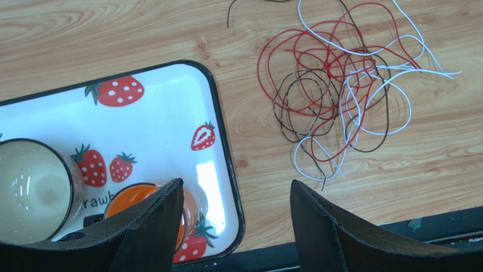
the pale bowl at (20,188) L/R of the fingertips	Left.
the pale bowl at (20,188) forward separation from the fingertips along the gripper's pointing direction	10 cm.
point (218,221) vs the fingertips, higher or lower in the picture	Lower.
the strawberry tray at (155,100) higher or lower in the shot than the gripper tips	Higher.
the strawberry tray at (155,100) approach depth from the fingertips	21 cm.
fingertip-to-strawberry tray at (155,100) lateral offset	12 cm to the left.
